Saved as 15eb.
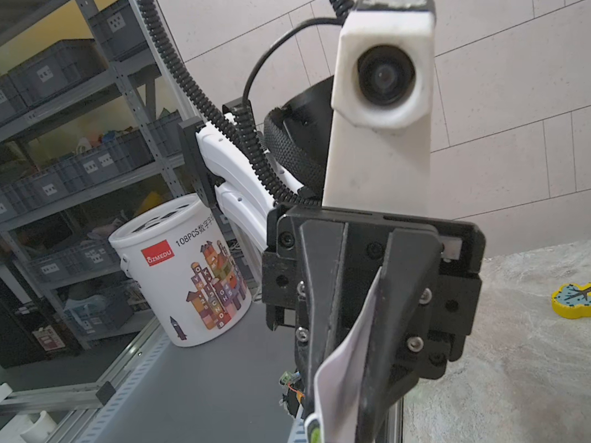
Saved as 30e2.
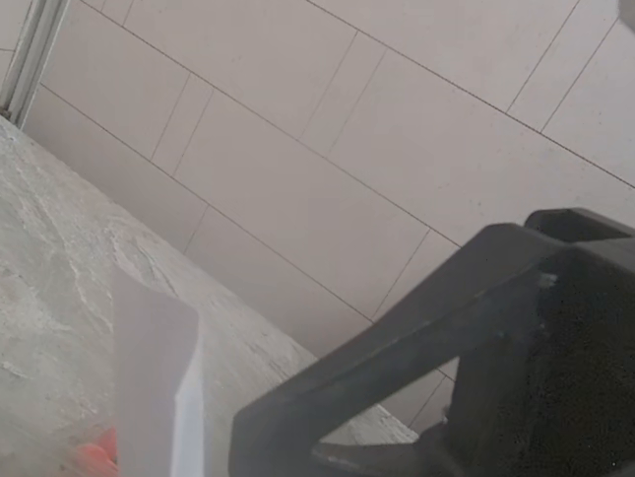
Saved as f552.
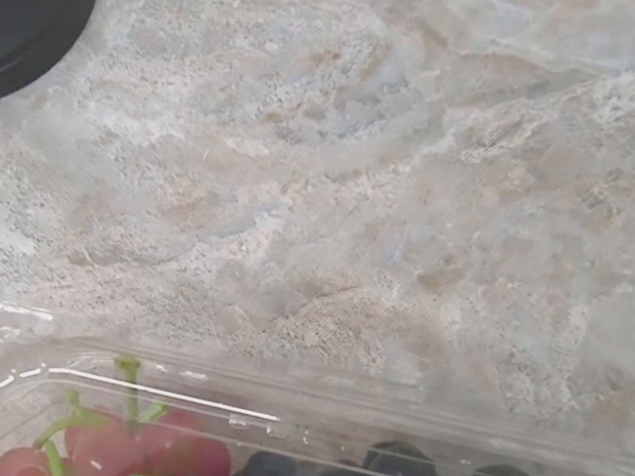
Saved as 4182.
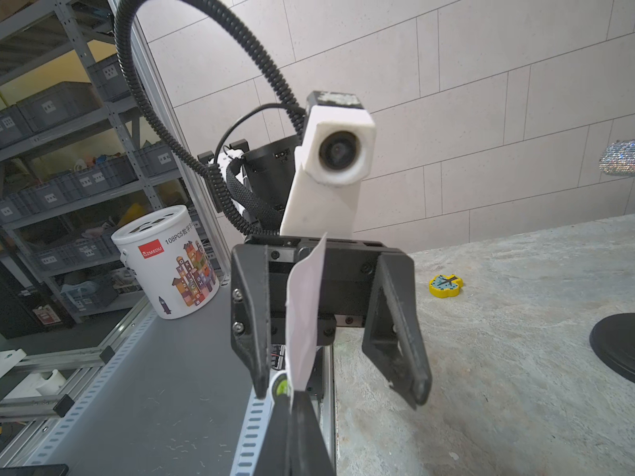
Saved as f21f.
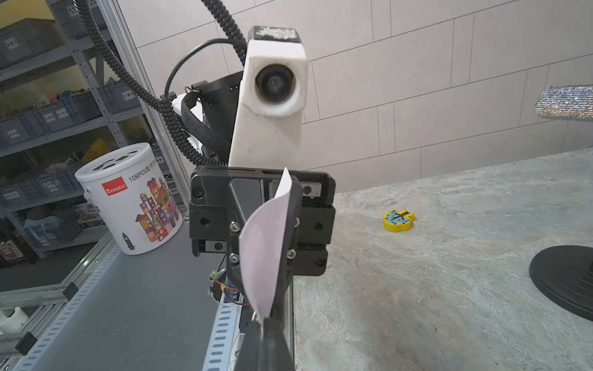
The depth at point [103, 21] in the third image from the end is eleven inches.
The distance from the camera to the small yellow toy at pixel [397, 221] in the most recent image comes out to twenty-one inches.
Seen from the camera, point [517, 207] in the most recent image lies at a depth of twenty-one inches.
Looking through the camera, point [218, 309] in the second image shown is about twenty-seven inches away.
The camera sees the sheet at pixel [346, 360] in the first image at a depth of four inches.
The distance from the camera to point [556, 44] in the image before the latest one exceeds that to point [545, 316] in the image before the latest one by five inches.
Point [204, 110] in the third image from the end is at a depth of eleven inches.
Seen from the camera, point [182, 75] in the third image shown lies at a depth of eleven inches.
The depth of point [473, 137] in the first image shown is twenty-three inches.
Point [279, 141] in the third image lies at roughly ten inches from the camera.
